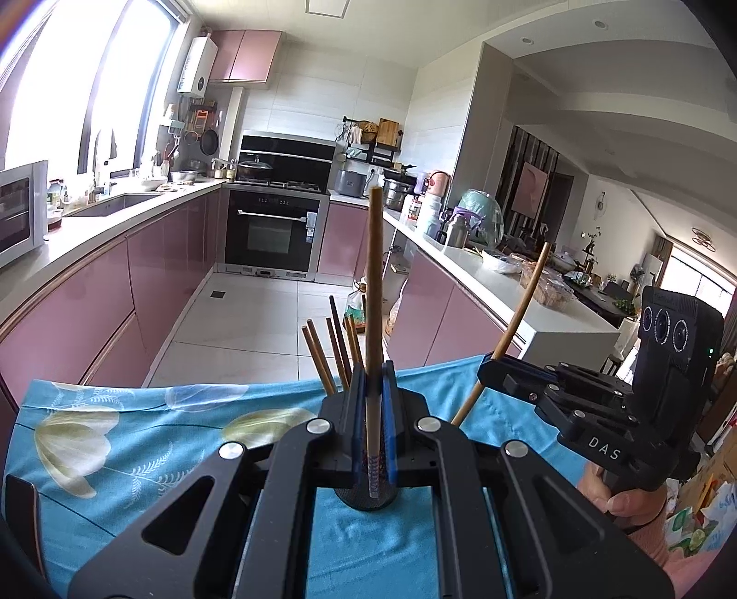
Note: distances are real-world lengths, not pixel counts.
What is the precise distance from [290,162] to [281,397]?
2446 mm

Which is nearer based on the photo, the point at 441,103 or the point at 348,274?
the point at 441,103

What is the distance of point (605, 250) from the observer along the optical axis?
11.448 feet

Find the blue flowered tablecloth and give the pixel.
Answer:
(138,442)

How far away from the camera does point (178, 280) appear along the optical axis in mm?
1384

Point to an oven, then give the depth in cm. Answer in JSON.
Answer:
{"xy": [272, 235], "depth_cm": 222.4}

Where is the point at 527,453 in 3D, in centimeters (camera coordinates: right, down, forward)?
(4.4, 4.3, 6.2)

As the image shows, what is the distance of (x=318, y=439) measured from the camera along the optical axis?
0.244ft

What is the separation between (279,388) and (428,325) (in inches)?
35.33

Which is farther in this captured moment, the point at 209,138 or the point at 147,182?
the point at 209,138

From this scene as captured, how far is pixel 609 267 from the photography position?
11.335 ft

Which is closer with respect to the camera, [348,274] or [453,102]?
[453,102]

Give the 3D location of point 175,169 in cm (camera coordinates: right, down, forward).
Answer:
(-162.7, -106.8, 176.9)

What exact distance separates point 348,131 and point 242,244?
146.1 centimetres

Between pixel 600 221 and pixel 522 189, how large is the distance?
6.345 feet

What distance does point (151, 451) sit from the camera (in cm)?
23.0

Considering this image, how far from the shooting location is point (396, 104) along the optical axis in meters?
2.39

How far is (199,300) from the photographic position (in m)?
1.78

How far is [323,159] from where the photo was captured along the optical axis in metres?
2.40
